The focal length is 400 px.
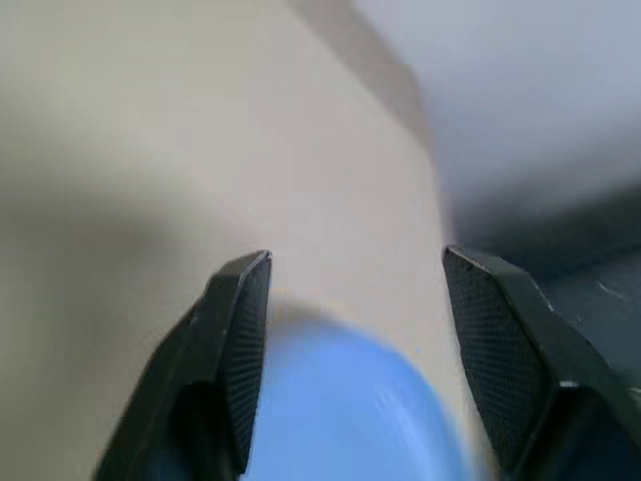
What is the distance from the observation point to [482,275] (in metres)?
0.079

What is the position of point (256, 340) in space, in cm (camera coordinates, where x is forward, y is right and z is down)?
(8.1, -1.2, 2.1)

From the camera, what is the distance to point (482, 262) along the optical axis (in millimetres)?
84

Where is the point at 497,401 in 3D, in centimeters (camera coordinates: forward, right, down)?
(7.3, 3.4, 3.0)

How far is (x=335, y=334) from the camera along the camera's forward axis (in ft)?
0.753

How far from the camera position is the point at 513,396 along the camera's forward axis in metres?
0.068

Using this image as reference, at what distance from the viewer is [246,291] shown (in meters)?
0.077

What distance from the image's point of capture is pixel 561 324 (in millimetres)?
66

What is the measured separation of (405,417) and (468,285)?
0.606ft

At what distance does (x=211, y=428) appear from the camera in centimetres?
6.4

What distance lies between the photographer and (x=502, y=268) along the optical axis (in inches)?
3.15

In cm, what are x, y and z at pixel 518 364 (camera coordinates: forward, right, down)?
(6.6, 3.4, 2.1)

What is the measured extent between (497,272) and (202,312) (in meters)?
0.056

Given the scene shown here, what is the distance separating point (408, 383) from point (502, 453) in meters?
0.197

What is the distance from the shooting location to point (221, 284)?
0.075 metres
